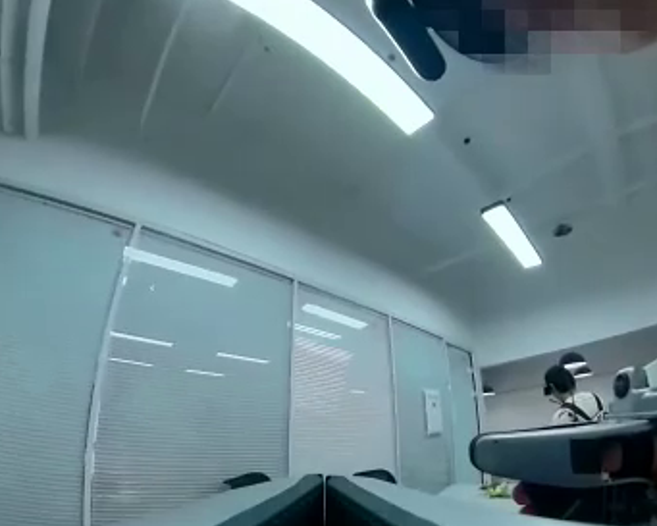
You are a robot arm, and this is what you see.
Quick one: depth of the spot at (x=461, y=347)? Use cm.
351.3
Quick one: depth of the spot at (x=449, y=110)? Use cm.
235.7
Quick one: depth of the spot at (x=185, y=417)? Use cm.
121.0
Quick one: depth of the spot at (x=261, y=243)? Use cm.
201.4
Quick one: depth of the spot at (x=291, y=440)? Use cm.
150.2
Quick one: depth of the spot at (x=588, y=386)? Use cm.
417.2
